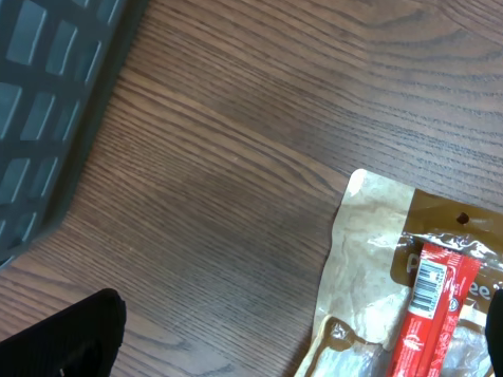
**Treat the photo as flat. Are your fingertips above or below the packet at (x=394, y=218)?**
below

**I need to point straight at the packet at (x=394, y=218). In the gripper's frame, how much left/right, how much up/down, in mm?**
65 mm to the right, then 49 mm down

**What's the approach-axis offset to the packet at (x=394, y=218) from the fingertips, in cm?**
13.0 cm

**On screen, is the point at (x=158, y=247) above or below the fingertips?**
above

